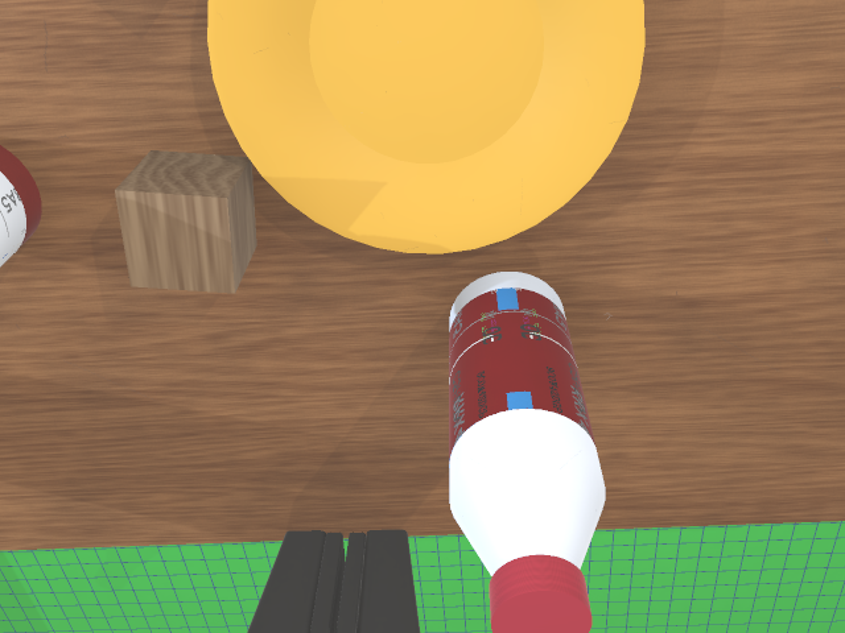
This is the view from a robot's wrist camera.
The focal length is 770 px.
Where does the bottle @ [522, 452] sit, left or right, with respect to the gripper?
Right
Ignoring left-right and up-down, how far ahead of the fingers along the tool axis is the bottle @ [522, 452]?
14.1 centimetres
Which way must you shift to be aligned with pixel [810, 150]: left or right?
Right
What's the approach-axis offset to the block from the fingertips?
21.7 centimetres
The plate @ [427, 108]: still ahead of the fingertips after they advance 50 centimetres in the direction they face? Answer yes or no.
No
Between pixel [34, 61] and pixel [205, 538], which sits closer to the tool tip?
Pixel [34, 61]
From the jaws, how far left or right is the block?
Left by 8.5 centimetres
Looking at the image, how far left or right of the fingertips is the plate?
Right by 0.6 centimetres
